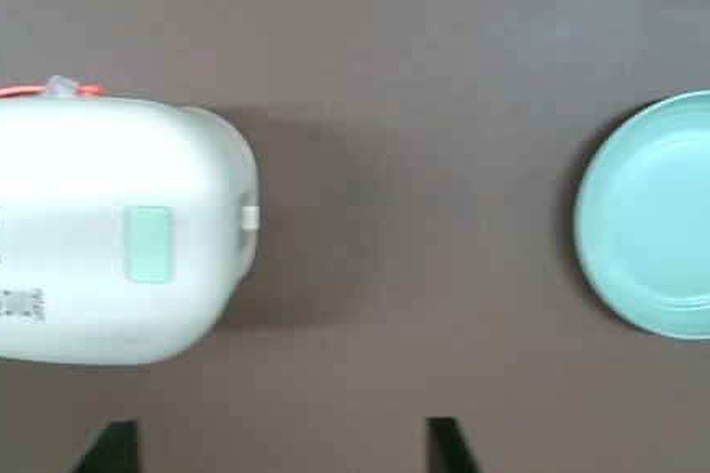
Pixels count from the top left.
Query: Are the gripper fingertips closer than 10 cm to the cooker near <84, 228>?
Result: no
